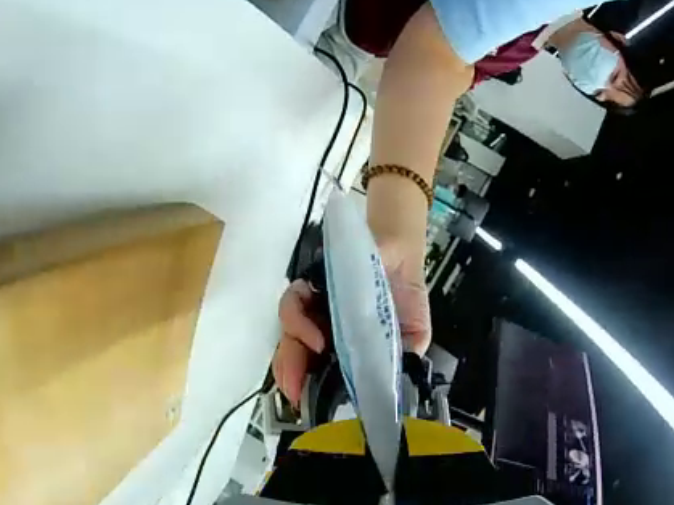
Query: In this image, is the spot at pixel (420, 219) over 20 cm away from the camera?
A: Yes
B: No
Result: A
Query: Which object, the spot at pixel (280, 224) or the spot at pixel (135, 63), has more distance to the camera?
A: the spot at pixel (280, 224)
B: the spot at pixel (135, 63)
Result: A
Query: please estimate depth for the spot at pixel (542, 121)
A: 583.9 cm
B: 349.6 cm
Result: B
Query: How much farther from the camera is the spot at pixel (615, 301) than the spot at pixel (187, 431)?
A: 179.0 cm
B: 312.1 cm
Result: A
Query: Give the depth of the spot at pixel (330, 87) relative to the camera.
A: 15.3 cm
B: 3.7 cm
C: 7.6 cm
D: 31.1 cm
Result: D
